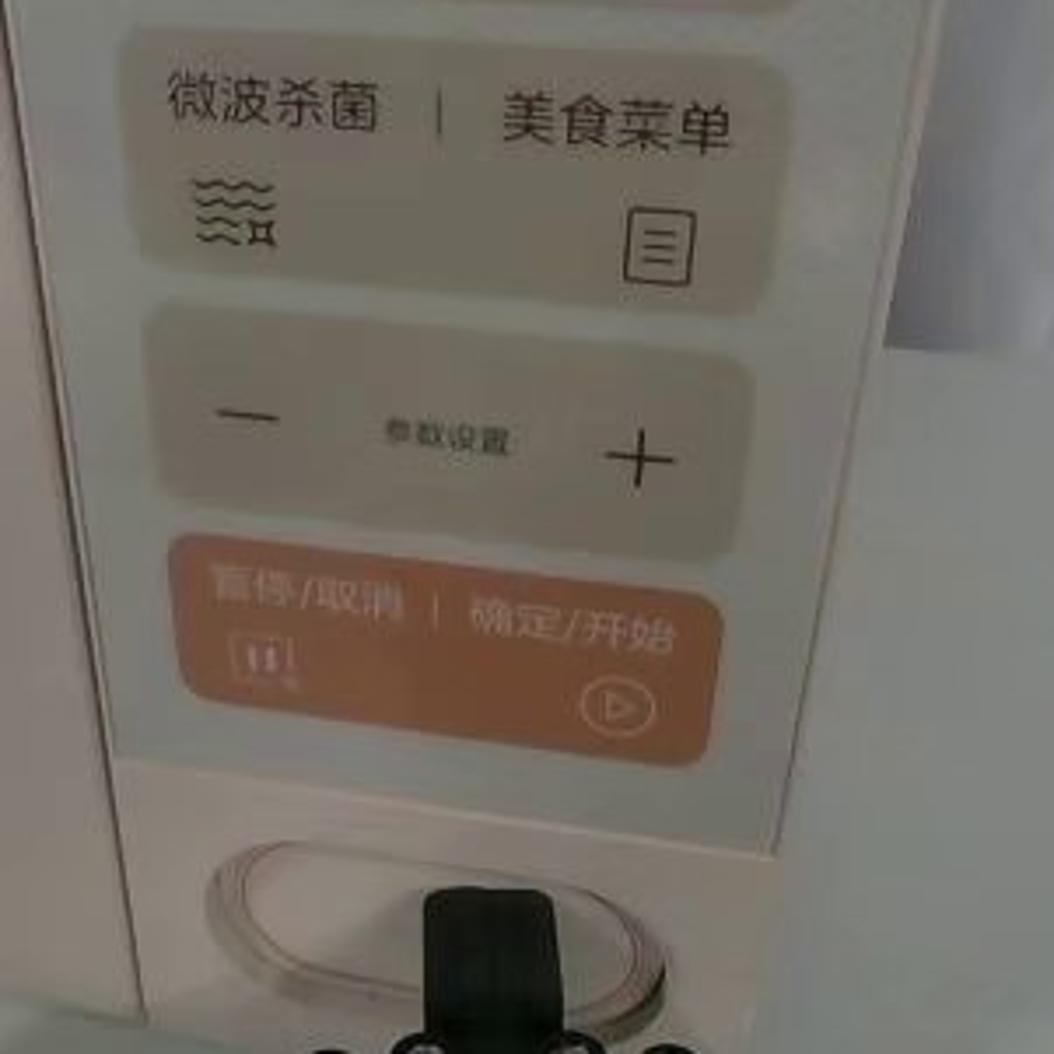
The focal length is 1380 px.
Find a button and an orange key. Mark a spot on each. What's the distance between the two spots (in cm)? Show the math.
Button: at (348, 919), depth ≈ 17.3 cm
Orange key: at (449, 649), depth ≈ 14.8 cm
Gap in the image plane ≈ 3.9 cm
Depth gap = 17.3 − 14.8 = 2.5 cm
Straight-line distance = √(gap in the image plane² + depth gap²) = √(3.9² + 2.5²) = 4.6 cm
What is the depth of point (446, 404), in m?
0.133
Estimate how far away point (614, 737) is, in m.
0.150
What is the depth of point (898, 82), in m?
0.111
